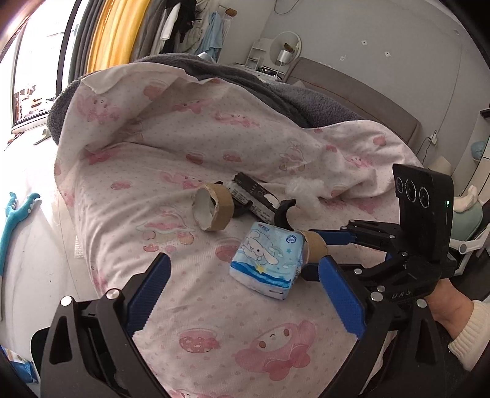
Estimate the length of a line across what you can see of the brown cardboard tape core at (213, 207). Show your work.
True span ≈ 4.3 cm
Opposite edges: (213, 183), (213, 230)
Span in the image = 230 − 183 = 47 px
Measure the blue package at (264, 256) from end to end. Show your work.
True span ≈ 5.8 cm
Opposite edges: (240, 245), (300, 272)
Span in the image = √((300 − 240)² + (272 − 245)²) = 66 px
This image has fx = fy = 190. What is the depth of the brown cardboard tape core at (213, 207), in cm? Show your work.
Distance from the camera = focal length × true span ÷ span in the image = 190 × 4.3 ÷ 47 = 17.4 cm
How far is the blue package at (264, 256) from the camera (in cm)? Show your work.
Distance from the camera = focal length × true span ÷ span in the image = 190 × 5.8 ÷ 66 = 16.7 cm
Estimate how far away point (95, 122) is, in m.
0.179
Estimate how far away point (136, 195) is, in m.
0.193
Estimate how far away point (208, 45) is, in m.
1.359
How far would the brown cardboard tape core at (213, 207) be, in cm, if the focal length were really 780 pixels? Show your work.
Distance from the camera = focal length × true span ÷ span in the image = 780 × 4.3 ÷ 47 = 71.4 cm
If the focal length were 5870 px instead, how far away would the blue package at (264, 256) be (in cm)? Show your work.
Distance from the camera = focal length × true span ÷ span in the image = 5870 × 5.8 ÷ 66 = 515.8 cm
